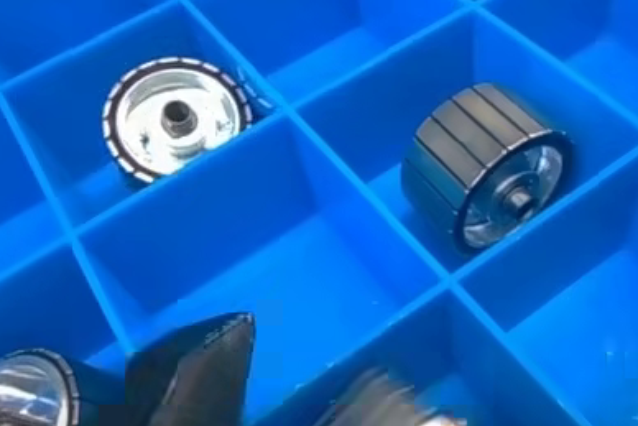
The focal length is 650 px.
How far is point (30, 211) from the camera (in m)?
0.171
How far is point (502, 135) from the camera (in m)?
0.127
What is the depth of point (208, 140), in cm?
15.2
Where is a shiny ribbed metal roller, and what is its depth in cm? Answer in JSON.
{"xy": [484, 165], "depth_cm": 12.6}
